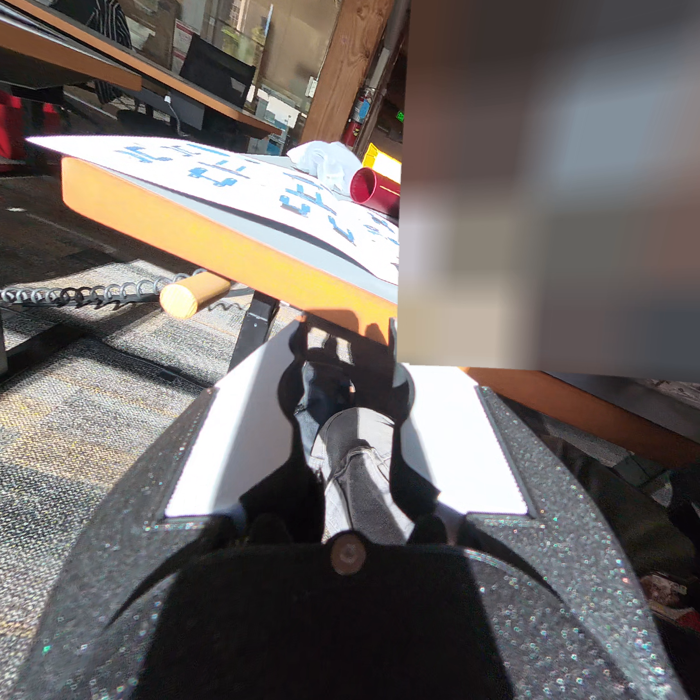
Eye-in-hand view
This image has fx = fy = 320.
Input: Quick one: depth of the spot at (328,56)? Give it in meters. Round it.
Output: approximately 2.20 m
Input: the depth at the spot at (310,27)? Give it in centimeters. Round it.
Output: approximately 345 cm
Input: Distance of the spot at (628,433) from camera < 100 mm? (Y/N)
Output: N
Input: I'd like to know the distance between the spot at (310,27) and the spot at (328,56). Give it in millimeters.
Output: approximately 1959 mm
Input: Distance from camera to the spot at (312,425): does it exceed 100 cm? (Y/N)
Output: N
